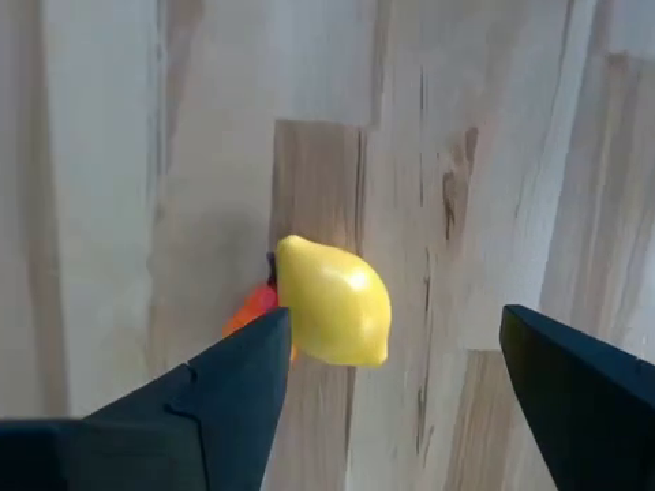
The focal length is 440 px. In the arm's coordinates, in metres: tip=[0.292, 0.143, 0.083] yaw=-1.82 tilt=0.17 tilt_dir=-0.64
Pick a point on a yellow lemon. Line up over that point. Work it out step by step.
Yellow lemon: pixel (332, 303)
Where the gripper would land: (374, 245)
Gap right in the image: about -0.019 m
Gap up in the image: about -0.015 m
Image right, in the arm's axes = (cos(yaw), sin(yaw)) = (cos(-1.82), sin(-1.82)) = (-0.247, -0.969)
Image up, in the arm's axes = (-sin(yaw), cos(yaw)) = (0.969, -0.247)
Move = gap right * image right + gap up * image up = -0.019 * (-0.247, -0.969) + (-0.015) * (0.969, -0.247) = (-0.010, 0.022) m
Target = tip + move = (0.292, 0.143) + (-0.010, 0.022) = (0.282, 0.165) m
Length of the move = sqrt((-0.010)^2 + 0.022^2) = 0.024 m
Lined up before moving (within 0.02 m)? 0.024 >= 0.02, so no
